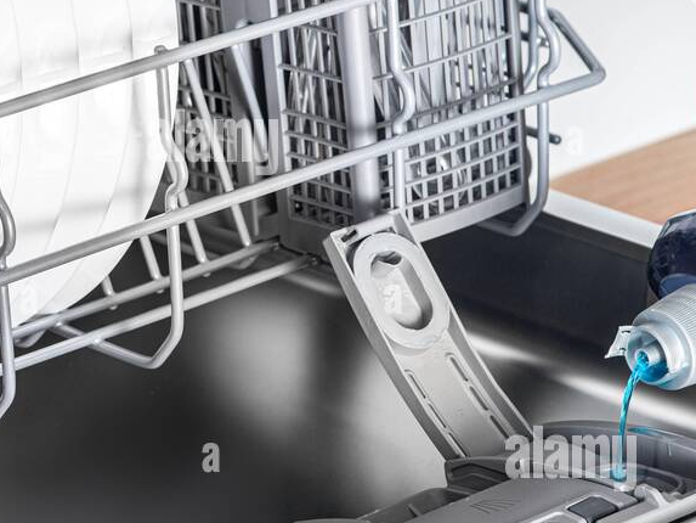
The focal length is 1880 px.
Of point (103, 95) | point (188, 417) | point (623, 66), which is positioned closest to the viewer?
point (103, 95)

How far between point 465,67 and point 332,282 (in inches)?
5.6

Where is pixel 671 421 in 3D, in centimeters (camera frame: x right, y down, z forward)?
(13, 7, 80)

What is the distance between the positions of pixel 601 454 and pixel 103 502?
0.20 m

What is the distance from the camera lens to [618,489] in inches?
25.7

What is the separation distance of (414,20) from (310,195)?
101 millimetres

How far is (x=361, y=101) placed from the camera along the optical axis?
2.44 feet

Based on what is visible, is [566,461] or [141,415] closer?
[566,461]

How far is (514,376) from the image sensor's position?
2.75 feet

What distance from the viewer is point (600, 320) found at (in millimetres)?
837

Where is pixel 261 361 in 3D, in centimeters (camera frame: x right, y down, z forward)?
(-4, 5, 87)

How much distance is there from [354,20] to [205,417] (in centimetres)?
20

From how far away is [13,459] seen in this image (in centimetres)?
80

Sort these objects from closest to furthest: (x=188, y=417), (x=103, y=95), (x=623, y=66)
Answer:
(x=103, y=95), (x=188, y=417), (x=623, y=66)

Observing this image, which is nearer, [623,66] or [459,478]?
[459,478]

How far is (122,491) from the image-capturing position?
77cm

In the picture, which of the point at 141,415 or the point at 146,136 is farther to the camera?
the point at 141,415

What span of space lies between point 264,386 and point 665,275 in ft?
0.73

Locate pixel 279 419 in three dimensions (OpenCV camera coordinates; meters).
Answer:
(-0.03, 0.07, 0.83)

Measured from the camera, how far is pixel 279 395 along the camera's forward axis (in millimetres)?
847

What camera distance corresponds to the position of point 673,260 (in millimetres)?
697

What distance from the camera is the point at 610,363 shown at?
83 cm

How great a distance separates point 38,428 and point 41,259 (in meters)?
0.23
